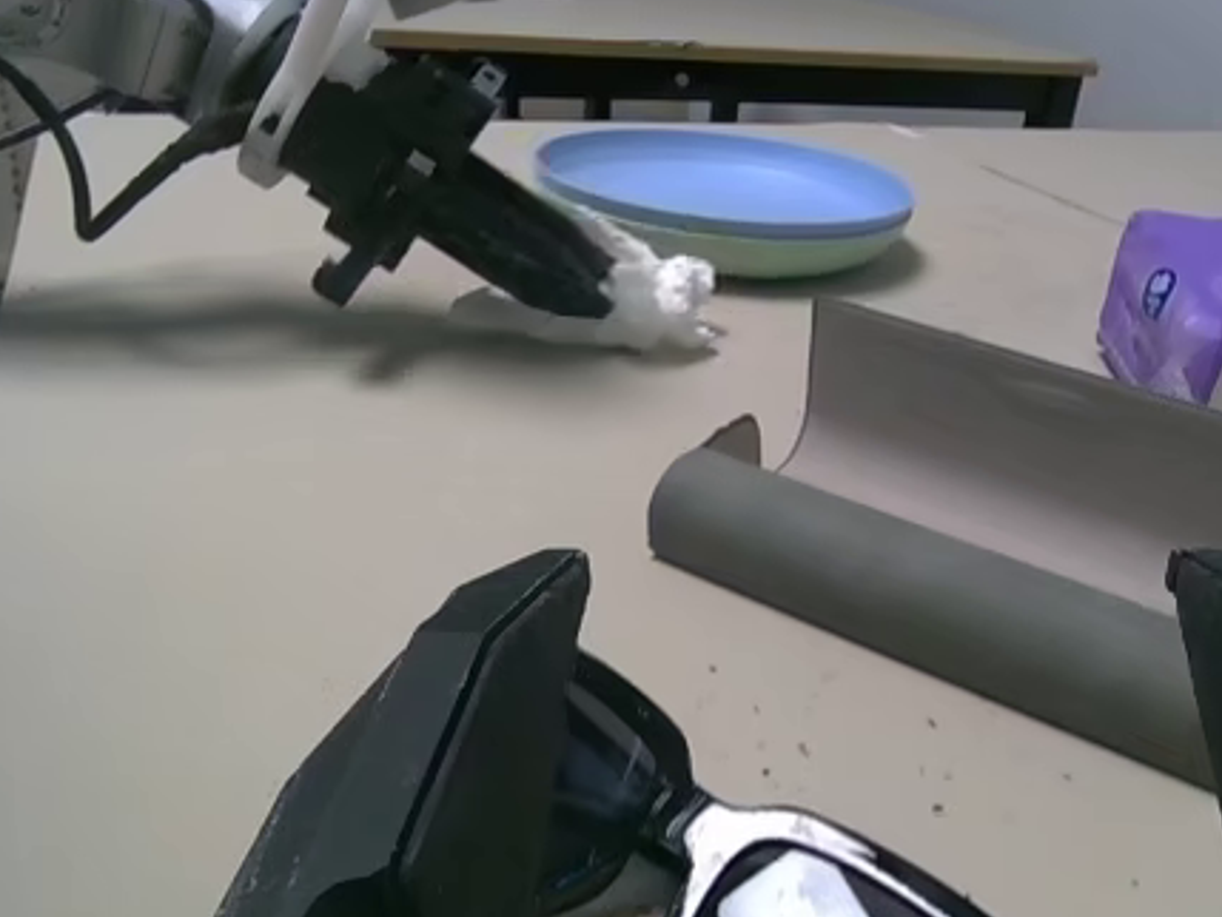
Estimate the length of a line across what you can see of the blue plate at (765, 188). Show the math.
Real size ≈ 18.1 cm
Edge pixels: (540, 165), (912, 204)
Size in pixels = √((912 - 540)² + (204 - 165)²) = 374 px
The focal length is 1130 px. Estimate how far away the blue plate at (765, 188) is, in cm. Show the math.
Depth = focal length · real size / size in pixels = 1130 · 18.1 / 374 = 54.7 cm
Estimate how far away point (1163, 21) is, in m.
1.925
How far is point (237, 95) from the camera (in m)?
0.370
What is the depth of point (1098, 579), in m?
0.313
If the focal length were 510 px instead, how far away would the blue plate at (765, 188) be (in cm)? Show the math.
Depth = focal length · real size / size in pixels = 510 · 18.1 / 374 = 24.7 cm
